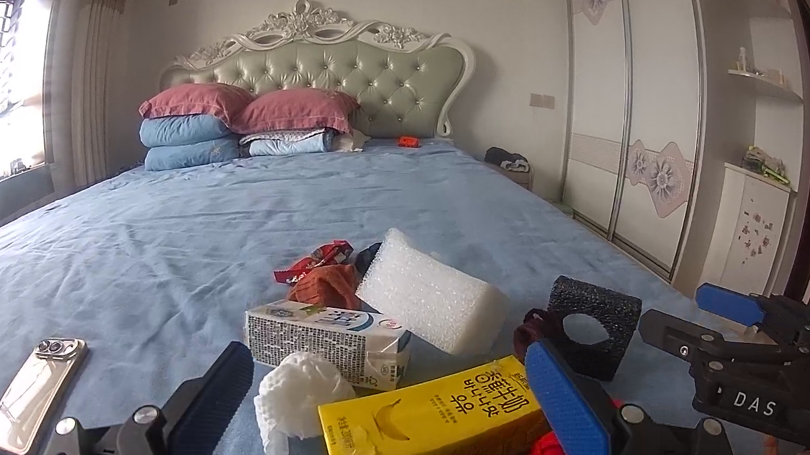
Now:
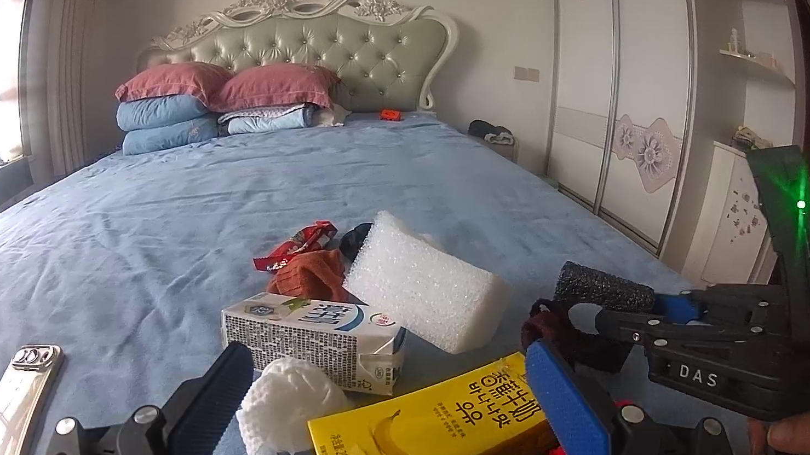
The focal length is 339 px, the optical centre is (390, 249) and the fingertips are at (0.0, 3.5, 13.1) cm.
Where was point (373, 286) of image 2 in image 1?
[383, 294]
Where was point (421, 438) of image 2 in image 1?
[417, 422]
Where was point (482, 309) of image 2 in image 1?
[478, 314]
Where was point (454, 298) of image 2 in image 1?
[452, 303]
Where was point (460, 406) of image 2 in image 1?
[455, 398]
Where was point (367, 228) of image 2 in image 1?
[379, 245]
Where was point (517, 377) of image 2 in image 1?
[508, 376]
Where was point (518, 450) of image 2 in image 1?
[509, 442]
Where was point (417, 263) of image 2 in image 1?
[420, 273]
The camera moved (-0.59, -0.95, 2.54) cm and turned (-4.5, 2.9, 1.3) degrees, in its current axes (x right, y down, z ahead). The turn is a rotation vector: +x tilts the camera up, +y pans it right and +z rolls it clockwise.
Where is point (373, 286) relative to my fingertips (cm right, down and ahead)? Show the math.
Match in image 1: (383, 294)
Lens distortion: small
Corrected for the turn = (383, 294) rotated by (4.5, -2.9, -1.3) degrees = (367, 268)
Shift in y = 268 - 286 = -18 px
Pixels from centre = 268 - 249 = 19 px
Depth = (focal length × move down - pixels from centre × move ahead) / shift = (339 × (-0.95) - 19 × 2.54) / (-18) = (-322.05 - 48.26) / (-18) = -370.31 / (-18) = 20.6 cm
Right of the camera = (x - centre x) × depth / focal length = (373 - 390) × 20.6 / 339 = -1.0 cm
Down from the camera = (y - centre y) × depth / focal length = (286 - 249) × 20.6 / 339 = 2.2 cm
Offset = (right, down, depth) - fingertips = (-1.0, 2.2, 20.6) - (0.0, 3.5, 13.1) = (-1.0, -1.3, 7.5) cm
Would the fingertips close on that exact spot? no
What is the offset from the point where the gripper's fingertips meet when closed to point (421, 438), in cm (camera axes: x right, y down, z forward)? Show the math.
Match in image 1: (417, 422)
Lens distortion: too large to triangulate
Estimated depth ≈ 12.7 cm
Right of the camera ≈ 1.3 cm
Down from the camera ≈ 8.0 cm
Offset = (right, down, depth) - fingertips = (1.3, 8.0, 12.7) - (0.0, 3.5, 13.1) = (1.3, 4.5, -0.4) cm
Would the fingertips close on that exact spot? no
